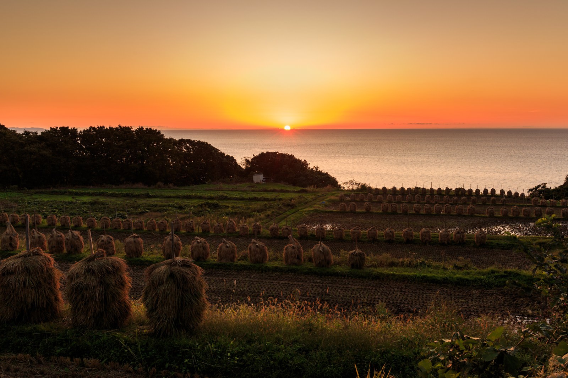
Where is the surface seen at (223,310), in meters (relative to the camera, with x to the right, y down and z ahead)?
(-2.26, 4.51, 14.24)

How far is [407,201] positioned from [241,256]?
24683 millimetres

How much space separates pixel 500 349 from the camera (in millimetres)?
3373

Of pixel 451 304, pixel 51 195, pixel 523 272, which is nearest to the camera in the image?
pixel 451 304

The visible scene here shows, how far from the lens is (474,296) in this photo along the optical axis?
16.1 meters

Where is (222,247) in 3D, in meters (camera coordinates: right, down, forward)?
(-3.27, 3.10, 20.25)

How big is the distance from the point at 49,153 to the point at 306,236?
1736 inches

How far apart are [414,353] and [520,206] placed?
33938 millimetres

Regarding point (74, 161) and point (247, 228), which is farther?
point (74, 161)

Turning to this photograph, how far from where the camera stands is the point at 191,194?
46.1 metres

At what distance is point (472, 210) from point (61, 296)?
32.2 meters

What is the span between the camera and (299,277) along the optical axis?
1836 cm

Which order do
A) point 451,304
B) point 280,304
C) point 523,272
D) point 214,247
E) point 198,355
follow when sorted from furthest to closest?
1. point 214,247
2. point 523,272
3. point 451,304
4. point 280,304
5. point 198,355

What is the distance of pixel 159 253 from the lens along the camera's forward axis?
2236 centimetres

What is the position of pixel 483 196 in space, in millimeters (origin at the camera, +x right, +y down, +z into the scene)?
(22027, 842, 42312)

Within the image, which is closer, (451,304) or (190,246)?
(451,304)

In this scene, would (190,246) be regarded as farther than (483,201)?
No

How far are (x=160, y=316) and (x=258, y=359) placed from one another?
113 inches

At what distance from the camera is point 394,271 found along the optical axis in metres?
18.6

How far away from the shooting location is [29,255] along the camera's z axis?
11.0m

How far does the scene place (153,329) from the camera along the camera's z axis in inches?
397

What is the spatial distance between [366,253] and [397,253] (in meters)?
1.81

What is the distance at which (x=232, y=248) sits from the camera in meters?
20.2
